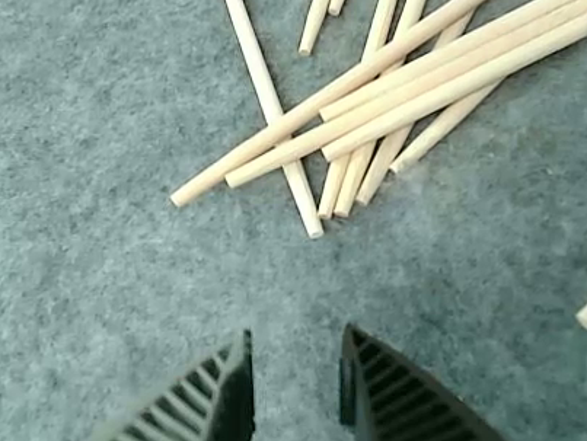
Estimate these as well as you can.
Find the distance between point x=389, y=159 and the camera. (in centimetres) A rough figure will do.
15 centimetres.
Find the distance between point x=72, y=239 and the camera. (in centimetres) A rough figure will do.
18 centimetres.
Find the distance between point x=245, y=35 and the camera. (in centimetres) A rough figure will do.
18 centimetres.
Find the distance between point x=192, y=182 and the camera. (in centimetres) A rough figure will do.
17 centimetres.
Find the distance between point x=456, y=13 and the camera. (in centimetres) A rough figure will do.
16 centimetres.
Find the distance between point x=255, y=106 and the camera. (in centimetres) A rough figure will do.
18 centimetres.
